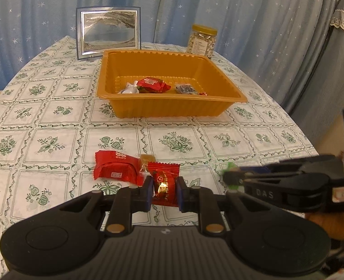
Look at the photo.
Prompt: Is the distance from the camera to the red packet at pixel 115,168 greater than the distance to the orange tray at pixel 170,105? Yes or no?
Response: no

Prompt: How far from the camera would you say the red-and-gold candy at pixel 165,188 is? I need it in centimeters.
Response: About 13.8 centimeters.

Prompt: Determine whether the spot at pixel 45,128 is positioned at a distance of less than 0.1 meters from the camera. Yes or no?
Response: no

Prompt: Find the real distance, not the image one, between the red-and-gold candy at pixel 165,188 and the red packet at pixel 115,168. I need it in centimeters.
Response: My estimate is 8.0 centimeters.

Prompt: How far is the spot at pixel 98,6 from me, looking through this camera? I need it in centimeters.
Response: 35.9 centimeters.

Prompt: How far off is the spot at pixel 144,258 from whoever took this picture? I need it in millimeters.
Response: The camera is 45 millimeters from the spot at pixel 144,258.

